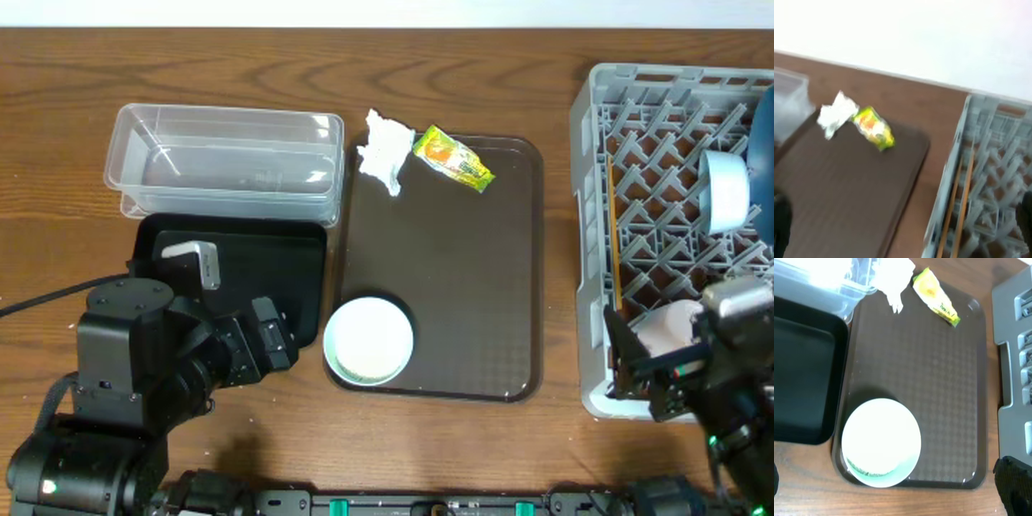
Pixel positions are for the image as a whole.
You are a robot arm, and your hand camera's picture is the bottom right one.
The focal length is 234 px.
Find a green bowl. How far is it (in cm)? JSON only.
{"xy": [882, 442], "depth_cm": 35.7}
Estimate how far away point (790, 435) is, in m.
0.315
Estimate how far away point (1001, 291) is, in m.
0.555
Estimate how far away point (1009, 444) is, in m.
0.470
